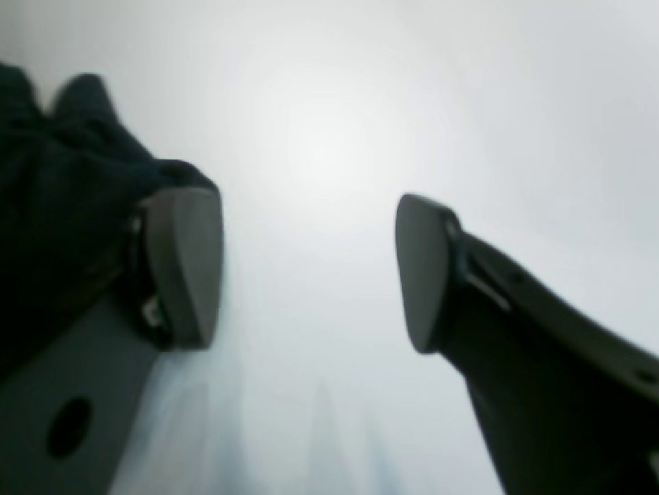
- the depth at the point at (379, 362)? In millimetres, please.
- 187 millimeters
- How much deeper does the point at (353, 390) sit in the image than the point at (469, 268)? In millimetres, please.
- 104 millimeters
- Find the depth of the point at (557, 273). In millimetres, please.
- 204 millimeters
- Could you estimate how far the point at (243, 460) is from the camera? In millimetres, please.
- 171 millimeters
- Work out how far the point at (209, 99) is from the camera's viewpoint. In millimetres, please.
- 228 millimeters
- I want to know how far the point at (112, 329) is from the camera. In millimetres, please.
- 72 millimeters
